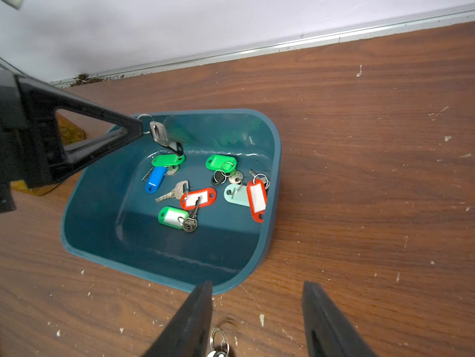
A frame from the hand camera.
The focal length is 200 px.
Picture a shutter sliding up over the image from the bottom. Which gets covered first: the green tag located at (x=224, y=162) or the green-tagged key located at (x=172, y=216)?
the green-tagged key
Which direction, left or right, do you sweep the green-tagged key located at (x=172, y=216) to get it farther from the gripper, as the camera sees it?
left
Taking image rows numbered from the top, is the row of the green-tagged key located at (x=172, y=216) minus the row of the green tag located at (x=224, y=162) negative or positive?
positive
